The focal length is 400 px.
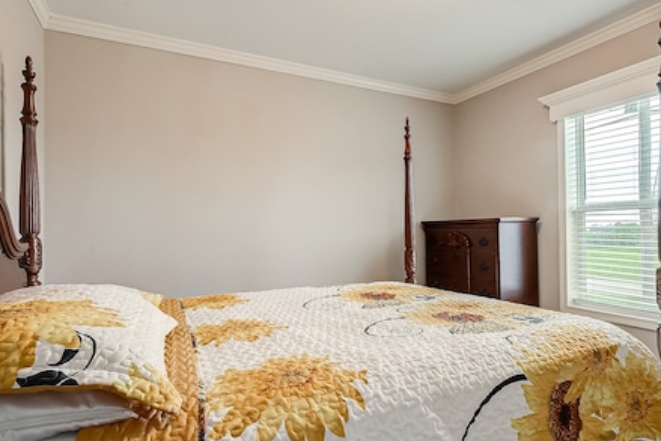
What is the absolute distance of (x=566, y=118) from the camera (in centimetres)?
283

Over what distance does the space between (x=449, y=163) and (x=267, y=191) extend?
6.07ft

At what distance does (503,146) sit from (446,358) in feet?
9.25

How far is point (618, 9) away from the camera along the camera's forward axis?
234 cm

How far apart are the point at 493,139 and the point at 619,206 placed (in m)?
1.21

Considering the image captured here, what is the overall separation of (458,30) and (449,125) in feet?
4.37

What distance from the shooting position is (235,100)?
3.03 m

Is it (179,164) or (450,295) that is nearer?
(450,295)

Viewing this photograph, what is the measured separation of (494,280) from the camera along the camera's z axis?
287cm

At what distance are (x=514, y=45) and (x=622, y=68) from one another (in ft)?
2.33

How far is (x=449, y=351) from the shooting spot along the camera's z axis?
1031 millimetres

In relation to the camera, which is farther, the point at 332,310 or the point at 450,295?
the point at 450,295

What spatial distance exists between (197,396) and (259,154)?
2454mm

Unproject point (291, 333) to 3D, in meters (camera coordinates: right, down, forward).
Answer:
(-0.12, 0.36, 1.29)

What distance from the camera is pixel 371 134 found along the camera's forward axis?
3550mm

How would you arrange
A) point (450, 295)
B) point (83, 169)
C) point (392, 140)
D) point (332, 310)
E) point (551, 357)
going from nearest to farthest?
point (551, 357)
point (332, 310)
point (450, 295)
point (83, 169)
point (392, 140)

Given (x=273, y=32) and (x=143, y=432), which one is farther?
(x=273, y=32)

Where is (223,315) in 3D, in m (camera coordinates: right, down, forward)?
(-0.42, 0.37, 1.61)

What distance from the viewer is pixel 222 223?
2970 millimetres

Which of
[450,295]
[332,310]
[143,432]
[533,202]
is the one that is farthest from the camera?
[533,202]

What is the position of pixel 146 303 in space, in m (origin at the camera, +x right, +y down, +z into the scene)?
(-0.60, 0.27, 1.35)

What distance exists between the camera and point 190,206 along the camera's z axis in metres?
2.88

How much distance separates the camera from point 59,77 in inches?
102
